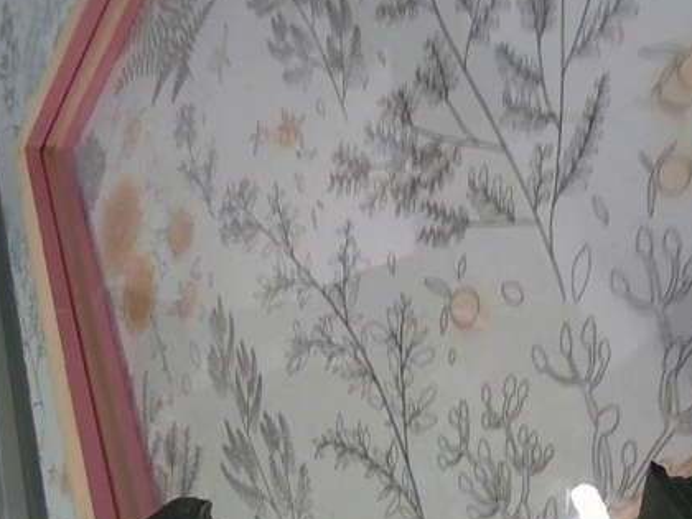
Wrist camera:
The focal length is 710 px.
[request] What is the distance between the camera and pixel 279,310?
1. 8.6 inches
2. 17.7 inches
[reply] 1
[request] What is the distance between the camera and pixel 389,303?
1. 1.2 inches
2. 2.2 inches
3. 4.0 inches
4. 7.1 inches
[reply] 4
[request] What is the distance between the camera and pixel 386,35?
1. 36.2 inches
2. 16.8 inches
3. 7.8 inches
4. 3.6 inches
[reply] 3
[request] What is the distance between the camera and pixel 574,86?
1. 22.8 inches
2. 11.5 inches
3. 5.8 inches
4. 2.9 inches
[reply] 3
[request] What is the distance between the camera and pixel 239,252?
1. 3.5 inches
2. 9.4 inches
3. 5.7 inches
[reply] 2
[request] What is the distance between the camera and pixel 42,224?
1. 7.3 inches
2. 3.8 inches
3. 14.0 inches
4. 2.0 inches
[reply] 3
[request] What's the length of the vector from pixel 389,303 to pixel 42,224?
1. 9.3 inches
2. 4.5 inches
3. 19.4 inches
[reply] 1
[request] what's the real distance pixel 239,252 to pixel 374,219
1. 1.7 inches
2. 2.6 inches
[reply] 2
